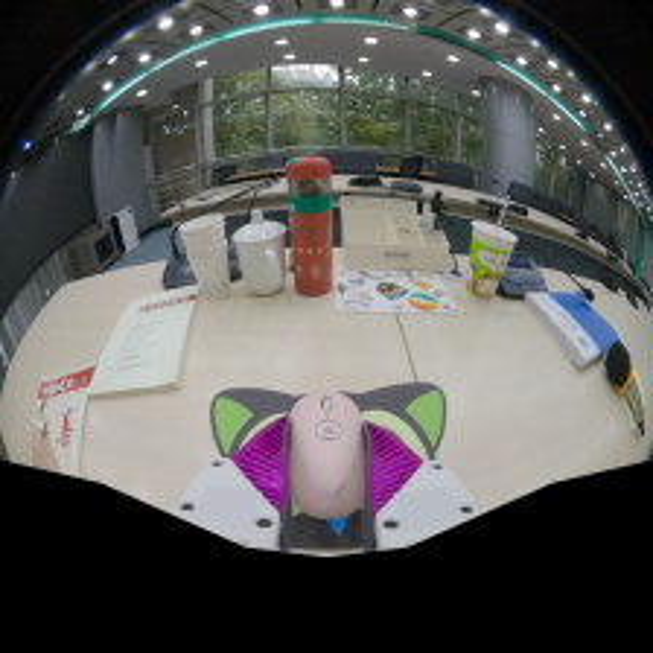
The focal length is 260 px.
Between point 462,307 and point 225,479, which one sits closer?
point 225,479

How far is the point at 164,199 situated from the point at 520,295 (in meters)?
5.749

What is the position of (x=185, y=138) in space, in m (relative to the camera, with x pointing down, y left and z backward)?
(-3.621, 2.743, -3.264)

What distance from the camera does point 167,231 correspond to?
350.5 centimetres

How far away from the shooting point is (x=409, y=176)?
7.751 ft

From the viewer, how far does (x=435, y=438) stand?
0.217 m

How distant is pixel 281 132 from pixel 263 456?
5.178 metres

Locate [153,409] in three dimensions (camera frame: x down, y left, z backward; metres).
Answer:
(0.101, 0.209, -0.241)

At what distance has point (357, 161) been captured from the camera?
217.2 centimetres

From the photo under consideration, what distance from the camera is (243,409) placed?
25.0 cm

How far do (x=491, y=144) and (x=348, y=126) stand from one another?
262.6 cm

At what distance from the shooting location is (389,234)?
492 millimetres

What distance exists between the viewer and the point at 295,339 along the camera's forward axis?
340mm

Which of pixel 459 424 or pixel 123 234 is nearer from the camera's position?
pixel 459 424

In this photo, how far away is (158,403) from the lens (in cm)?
24.9

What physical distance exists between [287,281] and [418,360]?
27.4 cm

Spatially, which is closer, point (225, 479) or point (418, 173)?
point (225, 479)

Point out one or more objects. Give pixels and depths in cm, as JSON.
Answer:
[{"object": "light table", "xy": [438, 365], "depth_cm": 29.7}, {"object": "colourful sheet", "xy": [395, 292], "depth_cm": 42.7}, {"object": "red-orange bottle", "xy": [310, 228], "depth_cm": 34.9}, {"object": "pale pink computer mouse", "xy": [325, 447], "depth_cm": 12.7}, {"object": "green cup", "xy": [491, 260], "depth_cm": 34.9}, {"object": "white kettle", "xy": [260, 255], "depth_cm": 36.7}]
